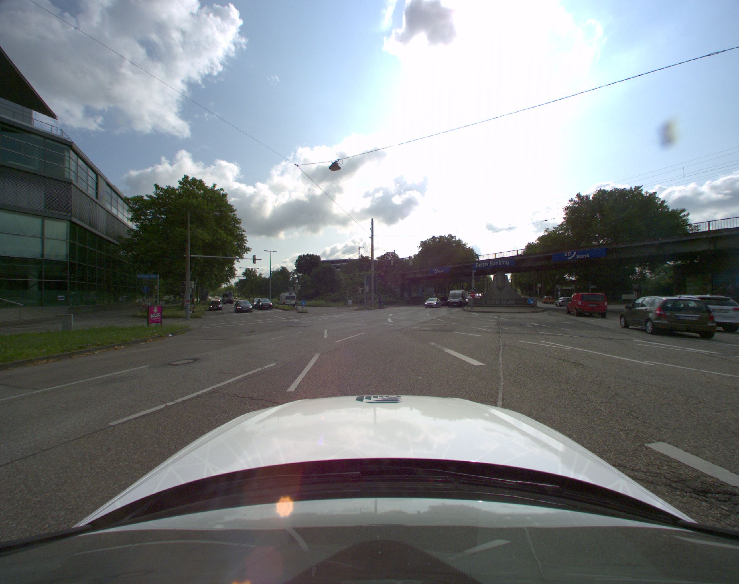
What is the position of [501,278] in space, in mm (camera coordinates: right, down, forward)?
(17816, -1647, 38712)

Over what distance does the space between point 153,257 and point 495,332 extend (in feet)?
106

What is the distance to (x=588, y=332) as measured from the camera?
12839mm

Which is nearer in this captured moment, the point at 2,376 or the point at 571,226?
the point at 2,376

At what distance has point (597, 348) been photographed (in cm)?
836

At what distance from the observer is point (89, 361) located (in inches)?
359

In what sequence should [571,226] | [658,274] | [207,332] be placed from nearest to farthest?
[207,332] < [658,274] < [571,226]

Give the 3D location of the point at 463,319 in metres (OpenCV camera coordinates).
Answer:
(6.94, 2.28, 21.73)

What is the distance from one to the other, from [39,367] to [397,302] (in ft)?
166

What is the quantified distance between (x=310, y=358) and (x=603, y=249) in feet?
106

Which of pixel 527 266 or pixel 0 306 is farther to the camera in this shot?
pixel 527 266

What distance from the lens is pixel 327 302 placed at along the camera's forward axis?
58.9 metres

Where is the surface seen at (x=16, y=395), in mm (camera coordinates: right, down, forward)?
(-7714, 2226, 5964)

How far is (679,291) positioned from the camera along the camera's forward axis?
28042 mm

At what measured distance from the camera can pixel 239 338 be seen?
1462 centimetres

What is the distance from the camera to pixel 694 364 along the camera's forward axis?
20.2 feet

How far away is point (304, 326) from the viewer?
20.5 meters

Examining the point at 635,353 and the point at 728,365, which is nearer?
the point at 728,365

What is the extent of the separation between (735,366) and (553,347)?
3.42 metres

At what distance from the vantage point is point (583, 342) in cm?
937

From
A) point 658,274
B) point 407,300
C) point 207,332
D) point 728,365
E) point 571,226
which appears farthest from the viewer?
point 571,226

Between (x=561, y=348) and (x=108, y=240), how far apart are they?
4821 centimetres

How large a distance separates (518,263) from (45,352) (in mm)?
41037
